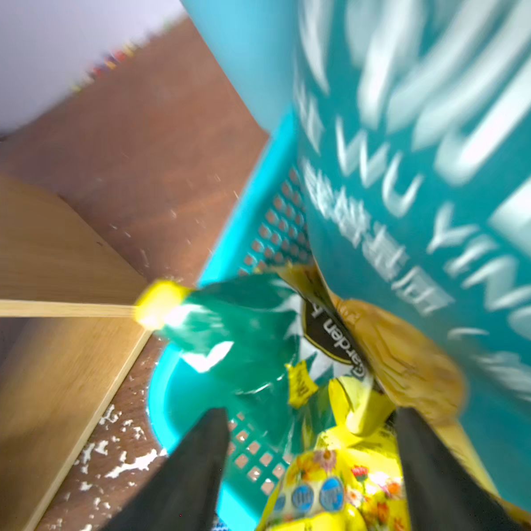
**Question:** how far left or right do the fingers have to go to be in line with the bag at (524, 184)
Use m.
**Answer:** 0.028 m to the right

